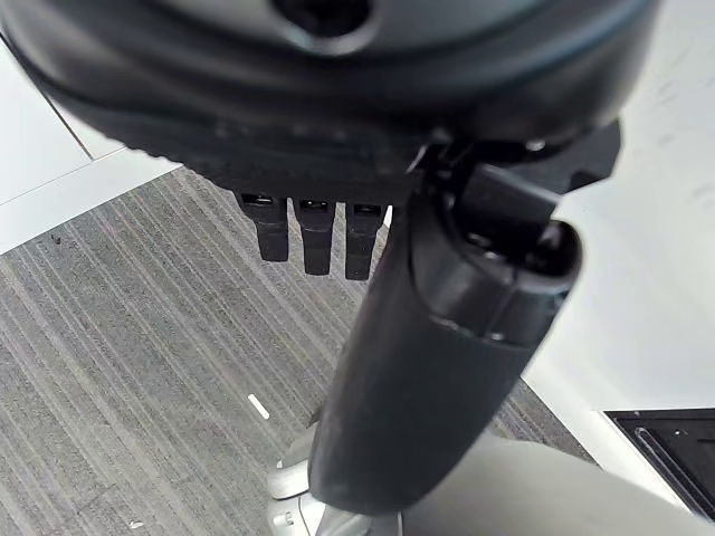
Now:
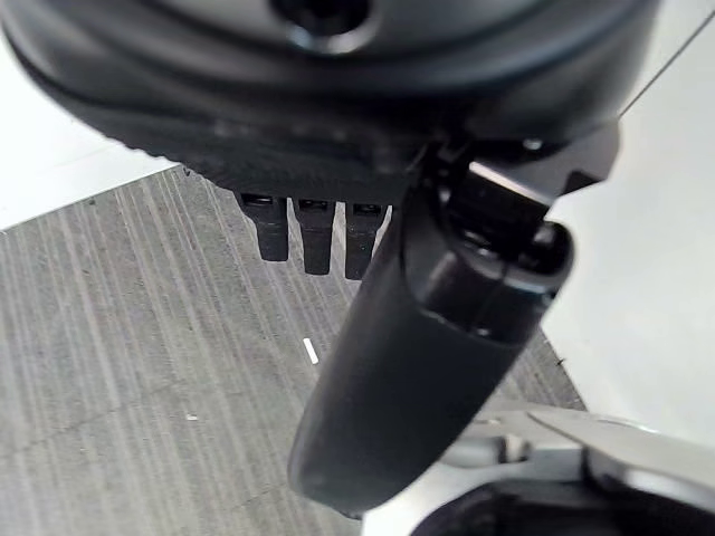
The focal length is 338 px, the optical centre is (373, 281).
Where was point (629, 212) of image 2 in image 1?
hidden
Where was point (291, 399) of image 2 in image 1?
[250, 465]
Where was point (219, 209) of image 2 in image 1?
[111, 276]
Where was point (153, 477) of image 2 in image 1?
out of view
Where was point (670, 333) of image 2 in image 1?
[574, 302]
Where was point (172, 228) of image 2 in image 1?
[54, 311]
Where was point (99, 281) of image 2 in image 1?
out of view
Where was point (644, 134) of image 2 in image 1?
hidden
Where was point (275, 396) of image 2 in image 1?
[230, 468]
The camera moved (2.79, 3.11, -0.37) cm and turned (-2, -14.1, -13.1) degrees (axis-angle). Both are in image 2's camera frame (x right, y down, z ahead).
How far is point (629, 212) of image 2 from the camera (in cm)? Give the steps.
In image 1: hidden, so can't triangulate
Depth by eye ≈ 41.3 cm
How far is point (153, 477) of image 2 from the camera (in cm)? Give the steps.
In image 1: out of view, so can't triangulate
Depth by eye ≈ 58.9 cm
